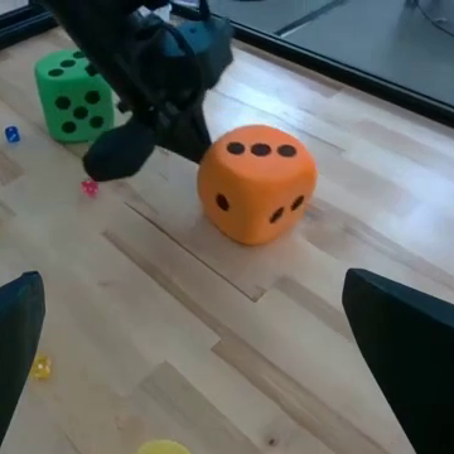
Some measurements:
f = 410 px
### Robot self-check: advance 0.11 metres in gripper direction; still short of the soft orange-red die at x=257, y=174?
yes

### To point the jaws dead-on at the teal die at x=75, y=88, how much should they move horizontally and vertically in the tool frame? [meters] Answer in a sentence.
To line the gripper up with the teal die at x=75, y=88, it should move 0.112 metres left and 0.036 metres up.

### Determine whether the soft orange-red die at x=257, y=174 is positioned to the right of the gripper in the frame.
yes

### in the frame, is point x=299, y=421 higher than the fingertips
No.

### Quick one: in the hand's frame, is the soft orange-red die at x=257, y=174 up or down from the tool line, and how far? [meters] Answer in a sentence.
The up/down move of the end effector in its own frame that lines it up with the soft orange-red die at x=257, y=174 is 0.024 metres down.

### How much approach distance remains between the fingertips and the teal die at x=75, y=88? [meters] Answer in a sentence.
Projected onto the approach axis, the distance from the fingertips to the teal die at x=75, y=88 comes to 0.372 metres.

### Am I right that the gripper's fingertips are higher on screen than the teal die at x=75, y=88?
No.

